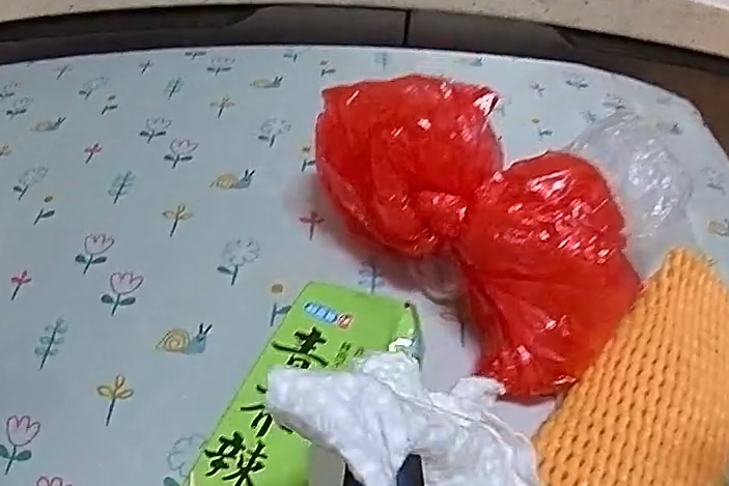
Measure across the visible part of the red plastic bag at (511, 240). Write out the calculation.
Physical span: about 12.7 cm
Edge pixels: (368, 83), (604, 343)
Apparent span = sqrt((604 - 368)^2 + (343 - 83)^2) = 351 px
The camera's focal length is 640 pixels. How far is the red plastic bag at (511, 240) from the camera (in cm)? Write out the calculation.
Depth = focal length * physical span / apparent span = 640 * 12.7 / 351 = 23.2 cm
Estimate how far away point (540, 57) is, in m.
0.425
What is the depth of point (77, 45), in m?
0.390
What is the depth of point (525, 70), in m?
0.400
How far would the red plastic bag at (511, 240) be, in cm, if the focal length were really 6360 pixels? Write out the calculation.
Depth = focal length * physical span / apparent span = 6360 * 12.7 / 351 = 230.1 cm
